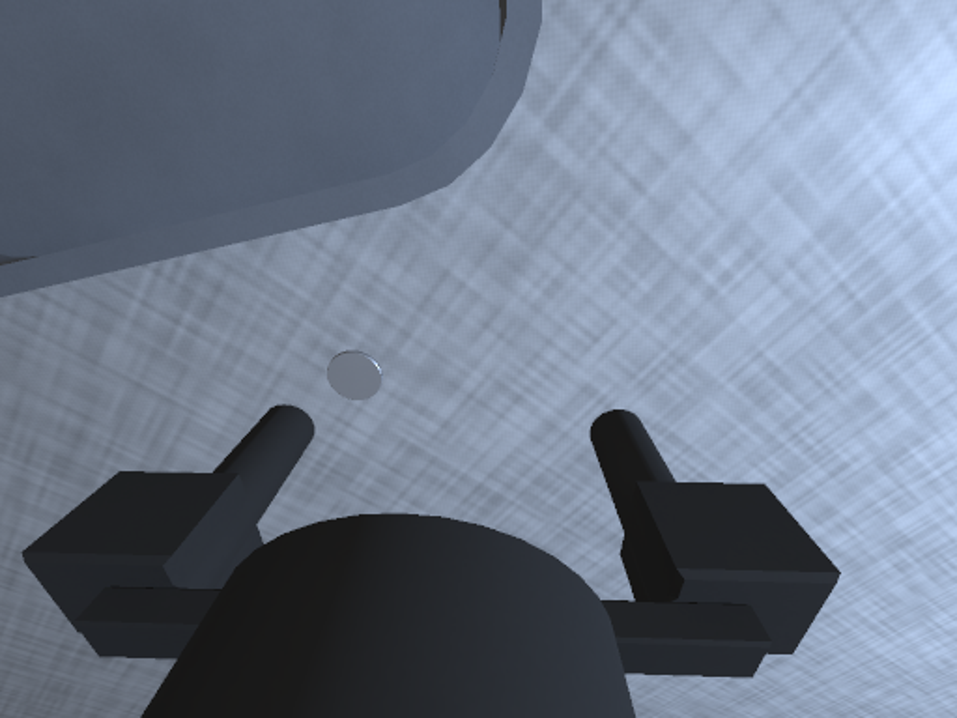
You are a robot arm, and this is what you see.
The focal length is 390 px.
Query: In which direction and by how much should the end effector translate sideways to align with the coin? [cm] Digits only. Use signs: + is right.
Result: -4.0
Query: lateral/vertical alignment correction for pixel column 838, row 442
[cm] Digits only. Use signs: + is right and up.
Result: +15.9, -4.3
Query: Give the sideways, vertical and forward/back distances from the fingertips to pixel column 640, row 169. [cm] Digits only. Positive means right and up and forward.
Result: +5.5, +6.2, +4.9
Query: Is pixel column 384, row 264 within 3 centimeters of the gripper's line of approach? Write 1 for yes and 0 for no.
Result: 0
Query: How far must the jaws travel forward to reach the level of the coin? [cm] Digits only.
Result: 4.2
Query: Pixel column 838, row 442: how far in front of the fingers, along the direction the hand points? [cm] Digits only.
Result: 5.3
